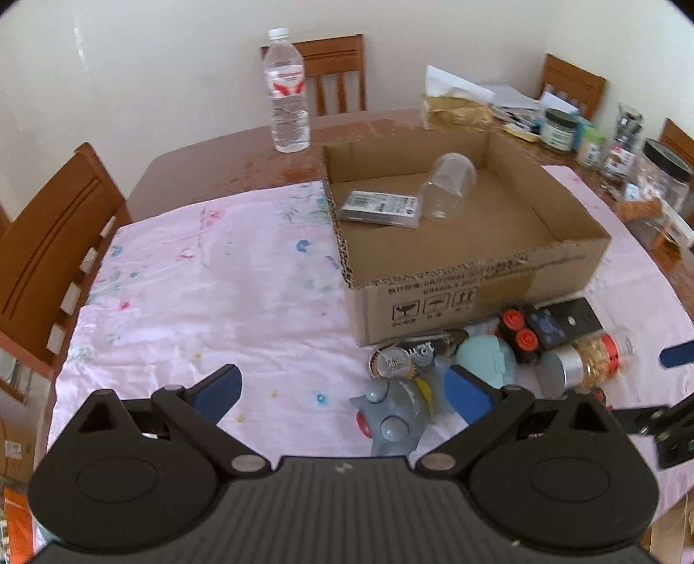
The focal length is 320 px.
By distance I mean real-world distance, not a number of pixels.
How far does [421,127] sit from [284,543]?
656 mm

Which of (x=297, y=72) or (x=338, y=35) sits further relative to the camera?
(x=338, y=35)

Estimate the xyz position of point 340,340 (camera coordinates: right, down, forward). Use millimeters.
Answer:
(-2, 41, 269)

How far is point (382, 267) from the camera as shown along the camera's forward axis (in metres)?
0.299

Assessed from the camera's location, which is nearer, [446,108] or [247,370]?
[247,370]

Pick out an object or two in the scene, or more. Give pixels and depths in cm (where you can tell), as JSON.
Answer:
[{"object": "brown wooden table", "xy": [208, 165], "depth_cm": 52.1}, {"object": "cardboard box", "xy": [477, 278], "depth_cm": 21.9}, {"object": "dark can", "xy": [417, 352], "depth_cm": 24.5}, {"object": "clear plastic cup", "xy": [447, 187]}, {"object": "black block", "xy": [573, 321], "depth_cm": 24.8}, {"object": "grey toy", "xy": [391, 412], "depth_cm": 19.0}]

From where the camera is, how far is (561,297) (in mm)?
274

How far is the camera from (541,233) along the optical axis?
316 mm

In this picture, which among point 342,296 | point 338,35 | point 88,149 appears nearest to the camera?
point 342,296

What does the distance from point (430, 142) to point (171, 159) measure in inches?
20.39

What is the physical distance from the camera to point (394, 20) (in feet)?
3.023

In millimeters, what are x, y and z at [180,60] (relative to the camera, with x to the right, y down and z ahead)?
(-618, -875, 876)

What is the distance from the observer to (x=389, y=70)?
1.089 m

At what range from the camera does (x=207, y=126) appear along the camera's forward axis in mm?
1117

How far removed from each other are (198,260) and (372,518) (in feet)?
1.158

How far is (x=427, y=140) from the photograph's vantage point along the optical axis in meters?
0.384

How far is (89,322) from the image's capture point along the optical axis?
0.965 feet

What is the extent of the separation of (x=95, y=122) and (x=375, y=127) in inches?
48.63
